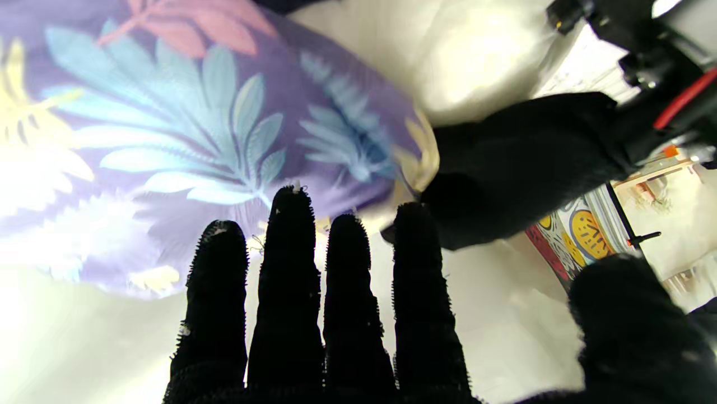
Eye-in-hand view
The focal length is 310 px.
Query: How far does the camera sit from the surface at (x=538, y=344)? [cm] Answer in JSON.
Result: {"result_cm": 80.2}
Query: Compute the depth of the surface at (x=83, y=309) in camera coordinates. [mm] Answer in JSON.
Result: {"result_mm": 508}
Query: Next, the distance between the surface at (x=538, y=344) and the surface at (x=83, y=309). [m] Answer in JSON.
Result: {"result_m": 1.009}
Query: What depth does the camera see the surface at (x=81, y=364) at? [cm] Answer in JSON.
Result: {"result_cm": 47.7}
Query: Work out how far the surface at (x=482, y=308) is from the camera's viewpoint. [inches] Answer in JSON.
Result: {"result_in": 32.3}
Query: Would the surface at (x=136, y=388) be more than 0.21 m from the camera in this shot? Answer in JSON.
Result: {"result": true}
